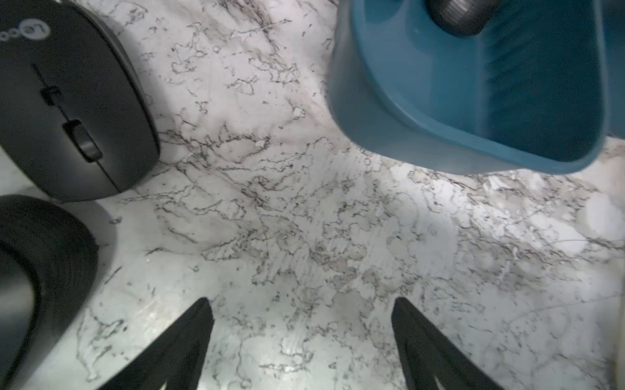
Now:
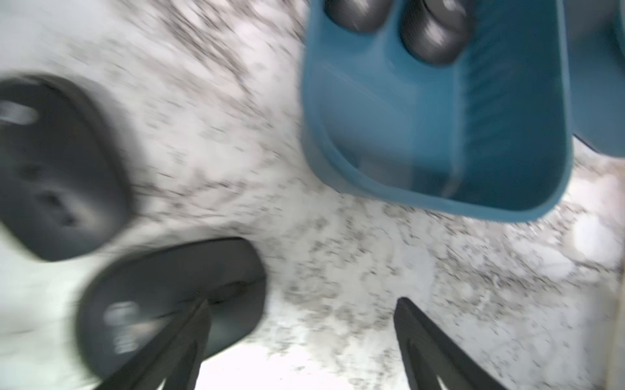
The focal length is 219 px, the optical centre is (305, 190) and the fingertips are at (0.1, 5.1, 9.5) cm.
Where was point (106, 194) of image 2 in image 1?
[135, 134]
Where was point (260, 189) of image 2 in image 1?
[287, 145]
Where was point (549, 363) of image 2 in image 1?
[564, 335]
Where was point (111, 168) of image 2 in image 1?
[139, 106]
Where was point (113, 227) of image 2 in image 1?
[139, 172]
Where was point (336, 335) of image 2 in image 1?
[362, 298]
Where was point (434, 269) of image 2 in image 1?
[457, 237]
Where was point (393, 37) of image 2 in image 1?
[418, 4]
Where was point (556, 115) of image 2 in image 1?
[592, 73]
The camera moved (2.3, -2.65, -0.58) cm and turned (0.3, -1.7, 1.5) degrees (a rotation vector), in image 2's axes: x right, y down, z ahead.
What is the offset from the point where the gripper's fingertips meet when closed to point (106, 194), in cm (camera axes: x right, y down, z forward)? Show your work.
Match in image 1: (135, 134)
Lens distortion: small
Corrected for the turn = (135, 134) rotated by (-0.3, 1.7, -1.5) degrees = (144, 141)
Disparity in y = 141 − 194 = -53 px
Pixels from centre = 141 − 190 = -49 px
Depth = (focal length × move down − pixels from centre × move ahead) ÷ disparity = (219 × (-2.65) − (-49) × (-0.58)) ÷ (-53) = (-580.35 − 28.42) ÷ (-53) = -608.77 ÷ (-53) = 11.5 cm
Right of the camera = (x − centre x) × depth ÷ focal length = (106 − 305) × 11.5 ÷ 219 = -10.4 cm
Down from the camera = (y − centre y) × depth ÷ focal length = (194 − 190) × 11.5 ÷ 219 = 0.2 cm
Offset = (right, down, depth) − fingertips = (-10.4, 0.2, 11.5) − (0.1, 5.1, 9.5) = (-10.5, -4.9, 2.0) cm
Is that point where the fingertips would close? no
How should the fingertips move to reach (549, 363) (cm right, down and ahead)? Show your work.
Match in image 1: (564, 335)
Lens distortion: small
Corrected for the turn = (564, 335) rotated by (-0.3, 1.7, -1.5) degrees = (585, 335)
Disparity in x = 585 − 549 = 36 px
Pixels from centre = 585 − 305 = 280 px
Depth = (focal length × move right − pixels from centre × move ahead) ÷ disparity = (219 × 2.3 − 280 × (-0.58)) ÷ 36 = (503.7 − (-162.4)) ÷ 36 = 666.1 ÷ 36 = 18.5 cm
Right of the camera ≈ 20.6 cm
Down from the camera ≈ 13.6 cm
Offset = (right, down, depth) − fingertips = (20.6, 13.6, 18.5) − (0.1, 5.1, 9.5) = (20.5, 8.5, 9.0) cm
Is that point where the fingertips would close? no
